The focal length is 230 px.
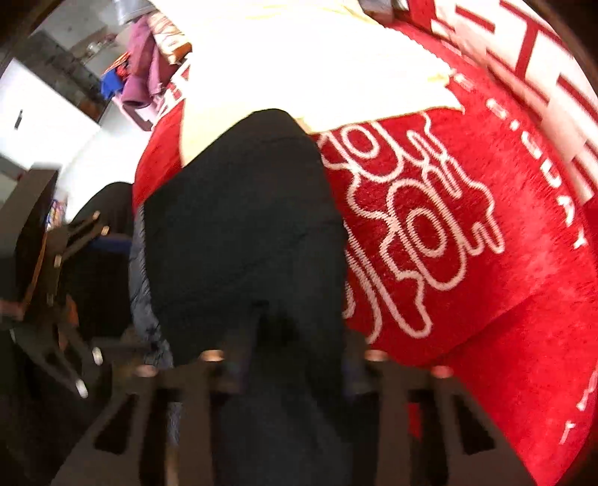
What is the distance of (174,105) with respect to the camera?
24.0 cm

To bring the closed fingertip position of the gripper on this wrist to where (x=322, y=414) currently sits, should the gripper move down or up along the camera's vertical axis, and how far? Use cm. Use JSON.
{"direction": "down", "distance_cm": 4.6}

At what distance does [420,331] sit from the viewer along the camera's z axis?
0.421ft

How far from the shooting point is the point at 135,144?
87.4 centimetres

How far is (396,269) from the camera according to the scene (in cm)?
13.3

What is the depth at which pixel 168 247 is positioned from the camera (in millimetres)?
145

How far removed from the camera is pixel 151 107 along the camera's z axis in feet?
2.135

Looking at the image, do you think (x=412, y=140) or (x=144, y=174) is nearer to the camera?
(x=412, y=140)

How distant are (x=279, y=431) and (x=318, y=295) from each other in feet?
0.264

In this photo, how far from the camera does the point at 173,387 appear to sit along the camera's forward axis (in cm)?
6.3

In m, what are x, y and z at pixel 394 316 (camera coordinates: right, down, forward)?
(0.063, 0.039, 0.131)

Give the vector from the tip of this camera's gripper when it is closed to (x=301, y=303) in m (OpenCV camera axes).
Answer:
(0.002, -0.014, -0.022)

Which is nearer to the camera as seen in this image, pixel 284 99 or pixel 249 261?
pixel 249 261

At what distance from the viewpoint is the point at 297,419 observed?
99 millimetres

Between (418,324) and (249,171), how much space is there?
0.142 m

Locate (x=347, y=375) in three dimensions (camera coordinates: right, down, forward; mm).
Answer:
(19, 43, 73)

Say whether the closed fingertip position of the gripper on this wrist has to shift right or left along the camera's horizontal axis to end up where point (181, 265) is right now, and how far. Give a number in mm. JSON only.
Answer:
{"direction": "left", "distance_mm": 74}

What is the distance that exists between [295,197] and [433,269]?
9.9 centimetres

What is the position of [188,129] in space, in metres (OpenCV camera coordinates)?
(-0.108, -0.128, 0.192)

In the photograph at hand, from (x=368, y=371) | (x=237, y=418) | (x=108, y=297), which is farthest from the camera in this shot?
(x=108, y=297)

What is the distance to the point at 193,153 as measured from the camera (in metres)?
0.180

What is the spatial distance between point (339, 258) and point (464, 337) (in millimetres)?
115

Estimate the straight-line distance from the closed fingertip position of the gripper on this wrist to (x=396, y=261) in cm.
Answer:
7.1

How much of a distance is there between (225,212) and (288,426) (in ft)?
0.418

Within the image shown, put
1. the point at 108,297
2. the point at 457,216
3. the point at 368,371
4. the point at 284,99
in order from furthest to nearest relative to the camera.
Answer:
the point at 108,297 > the point at 284,99 > the point at 457,216 > the point at 368,371

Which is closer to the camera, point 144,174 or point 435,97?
point 435,97

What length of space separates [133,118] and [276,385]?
124.3 centimetres
